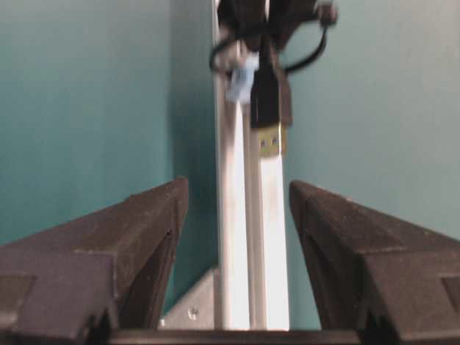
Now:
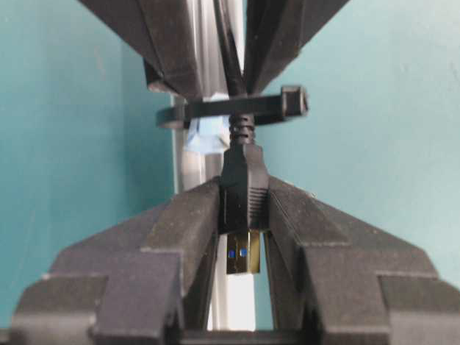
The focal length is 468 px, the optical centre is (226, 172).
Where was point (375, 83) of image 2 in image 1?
[384, 60]
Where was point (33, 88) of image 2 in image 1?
[95, 54]
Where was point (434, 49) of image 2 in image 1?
[433, 34]
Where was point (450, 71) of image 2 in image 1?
[448, 52]
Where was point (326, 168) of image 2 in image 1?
[344, 130]
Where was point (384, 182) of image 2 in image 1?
[395, 143]
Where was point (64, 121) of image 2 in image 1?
[120, 81]
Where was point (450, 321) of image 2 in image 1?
moved
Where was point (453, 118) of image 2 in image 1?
[452, 91]
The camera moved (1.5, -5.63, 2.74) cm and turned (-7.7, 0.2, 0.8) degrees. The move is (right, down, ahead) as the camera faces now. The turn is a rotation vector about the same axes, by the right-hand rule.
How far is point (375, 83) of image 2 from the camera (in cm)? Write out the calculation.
In image 1: (384, 60)
Lens distortion: small
Corrected for the turn = (384, 60) rotated by (7.7, -0.2, -0.8) degrees = (387, -11)
Parallax in y = -11 - 83 = -94 px
Pixels from centre = -11 - 172 = -183 px
Depth = (focal length × move down - pixels from centre × move ahead) / parallax = (468 × (-5.63) - (-183) × 2.74) / (-94) = (-2634.84 - (-501.42)) / (-94) = -2133.42 / (-94) = 22.7 cm
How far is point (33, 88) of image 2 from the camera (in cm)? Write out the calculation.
In image 1: (95, 54)
Lens distortion: small
Corrected for the turn = (95, 54) rotated by (7.7, -0.2, -0.8) degrees = (85, -14)
Parallax in y = -14 - 88 = -102 px
Pixels from centre = -14 - 172 = -186 px
Depth = (focal length × move down - pixels from centre × move ahead) / parallax = (468 × (-5.63) - (-186) × 2.74) / (-102) = (-2634.84 - (-509.64)) / (-102) = -2125.2 / (-102) = 20.8 cm
